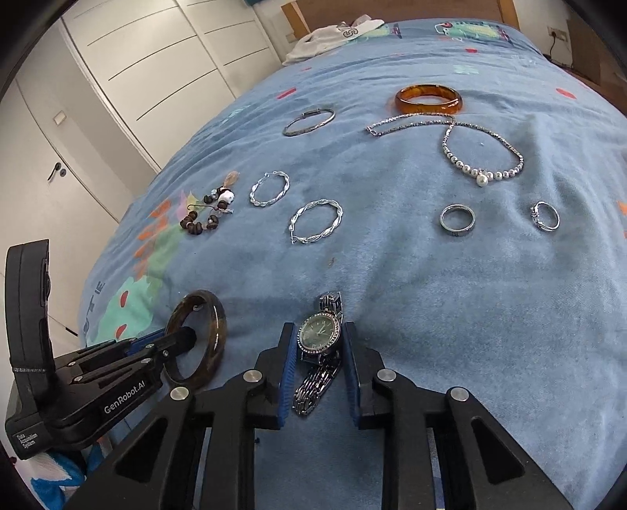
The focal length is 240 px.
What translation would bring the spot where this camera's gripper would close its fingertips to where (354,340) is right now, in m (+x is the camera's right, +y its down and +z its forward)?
(0.014, -0.005, -0.030)

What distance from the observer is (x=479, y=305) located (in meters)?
0.089

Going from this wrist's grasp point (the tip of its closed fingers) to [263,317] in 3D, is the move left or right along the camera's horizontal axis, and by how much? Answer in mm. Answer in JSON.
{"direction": "left", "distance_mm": 33}

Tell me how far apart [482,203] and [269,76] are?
49.28 inches

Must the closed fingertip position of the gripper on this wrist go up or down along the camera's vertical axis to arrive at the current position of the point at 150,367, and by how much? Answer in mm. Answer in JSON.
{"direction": "down", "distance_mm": 18}

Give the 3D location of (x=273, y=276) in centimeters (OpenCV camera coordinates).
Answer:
(-2.8, 0.6, 14.9)

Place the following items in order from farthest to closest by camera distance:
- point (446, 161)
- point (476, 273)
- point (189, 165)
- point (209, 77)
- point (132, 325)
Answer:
point (209, 77) > point (189, 165) > point (132, 325) > point (446, 161) > point (476, 273)

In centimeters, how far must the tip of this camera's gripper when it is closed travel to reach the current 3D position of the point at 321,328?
1.7

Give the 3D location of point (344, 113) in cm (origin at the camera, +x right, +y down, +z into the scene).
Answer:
(3.0, -18.0, 23.9)

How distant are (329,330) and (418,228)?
0.235ft

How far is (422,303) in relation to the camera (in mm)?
102

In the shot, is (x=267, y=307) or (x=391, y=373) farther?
(x=267, y=307)

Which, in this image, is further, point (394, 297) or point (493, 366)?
point (394, 297)

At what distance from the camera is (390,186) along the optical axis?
0.483 feet

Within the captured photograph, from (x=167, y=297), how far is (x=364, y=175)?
0.639 ft

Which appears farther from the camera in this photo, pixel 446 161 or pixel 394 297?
pixel 446 161

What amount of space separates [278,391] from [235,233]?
0.149m

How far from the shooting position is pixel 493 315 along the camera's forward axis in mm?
83

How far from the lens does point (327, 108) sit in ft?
0.878

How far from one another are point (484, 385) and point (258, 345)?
114mm

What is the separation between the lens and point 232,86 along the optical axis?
3.730ft

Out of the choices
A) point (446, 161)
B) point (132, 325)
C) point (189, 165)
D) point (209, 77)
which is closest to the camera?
point (446, 161)

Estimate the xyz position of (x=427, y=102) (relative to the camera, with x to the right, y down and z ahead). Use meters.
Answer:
(0.117, -0.178, 0.196)

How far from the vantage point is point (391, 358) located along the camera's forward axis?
0.314 feet

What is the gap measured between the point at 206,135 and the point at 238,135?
25.8 centimetres

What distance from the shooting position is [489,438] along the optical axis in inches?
1.70

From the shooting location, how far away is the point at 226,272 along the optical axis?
0.170 meters
